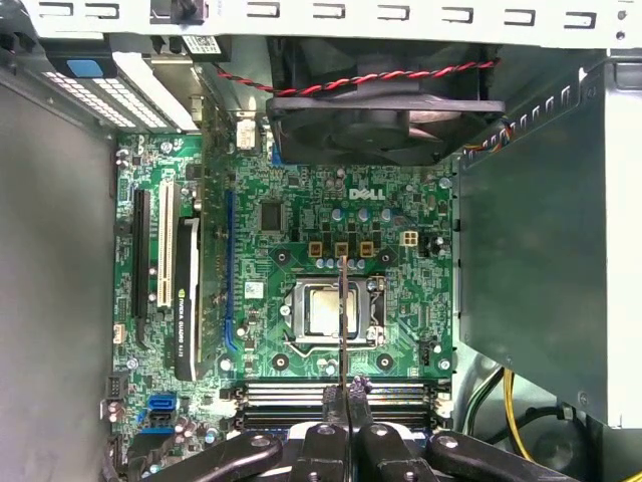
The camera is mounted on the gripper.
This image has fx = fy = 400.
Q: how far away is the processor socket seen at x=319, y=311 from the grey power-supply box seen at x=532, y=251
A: 6 in.
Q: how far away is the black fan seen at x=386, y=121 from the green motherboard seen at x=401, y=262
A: 5 in.
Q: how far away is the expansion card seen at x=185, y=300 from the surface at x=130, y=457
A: 5 in.
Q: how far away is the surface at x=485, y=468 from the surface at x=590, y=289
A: 4 in.
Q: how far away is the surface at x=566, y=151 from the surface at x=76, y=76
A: 8 in.
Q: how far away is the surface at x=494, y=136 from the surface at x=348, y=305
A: 6 in.
